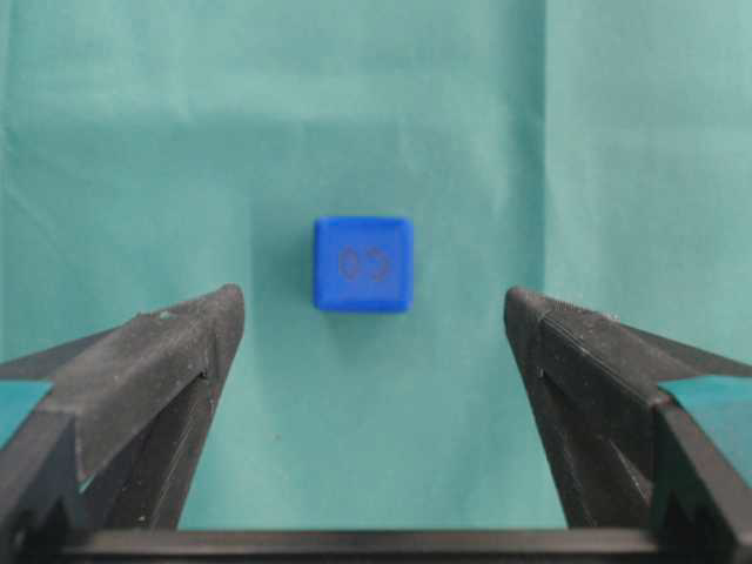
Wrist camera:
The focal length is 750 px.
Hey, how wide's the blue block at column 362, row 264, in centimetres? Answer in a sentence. To fit around the blue block at column 362, row 264, the fingers should spread 4.0 cm.
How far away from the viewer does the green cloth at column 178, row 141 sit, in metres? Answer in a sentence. Seen from the camera, the green cloth at column 178, row 141 lies at a depth of 0.342 m.
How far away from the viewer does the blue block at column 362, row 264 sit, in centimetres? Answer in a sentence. Looking through the camera, the blue block at column 362, row 264 is about 30.1 cm away.
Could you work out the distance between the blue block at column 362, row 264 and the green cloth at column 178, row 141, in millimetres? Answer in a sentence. A straight line from the blue block at column 362, row 264 to the green cloth at column 178, row 141 would be 110 mm long.
